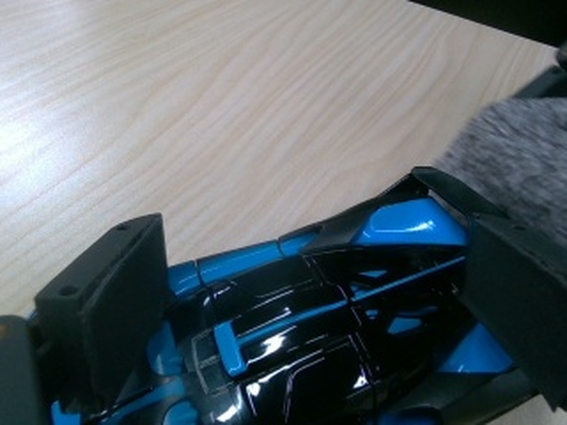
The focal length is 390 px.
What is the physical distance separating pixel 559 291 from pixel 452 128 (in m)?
0.157

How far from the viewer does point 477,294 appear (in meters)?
0.084

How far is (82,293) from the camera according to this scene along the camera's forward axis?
60 millimetres

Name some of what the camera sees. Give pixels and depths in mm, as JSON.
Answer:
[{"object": "glossy blue-and-black toy car", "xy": [319, 301], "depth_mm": 91}]

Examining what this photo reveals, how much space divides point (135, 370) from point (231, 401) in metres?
0.021

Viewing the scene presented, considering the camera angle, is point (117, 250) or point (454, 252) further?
point (454, 252)

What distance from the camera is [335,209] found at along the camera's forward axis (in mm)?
158

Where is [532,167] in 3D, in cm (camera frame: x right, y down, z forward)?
(7.6, -1.4, 11.7)

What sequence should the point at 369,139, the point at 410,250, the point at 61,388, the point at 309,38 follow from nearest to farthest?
the point at 61,388 → the point at 410,250 → the point at 369,139 → the point at 309,38

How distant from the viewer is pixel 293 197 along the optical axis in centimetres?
16.0

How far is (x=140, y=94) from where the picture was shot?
0.196 m

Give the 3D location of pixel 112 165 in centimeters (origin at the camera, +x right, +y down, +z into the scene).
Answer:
(-7.3, -2.0, 16.2)

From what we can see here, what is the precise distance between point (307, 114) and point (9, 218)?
139mm

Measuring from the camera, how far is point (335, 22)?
0.274m

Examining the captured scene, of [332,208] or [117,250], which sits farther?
[332,208]

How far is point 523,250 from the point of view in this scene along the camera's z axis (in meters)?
0.072

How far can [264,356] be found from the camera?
3.29 inches
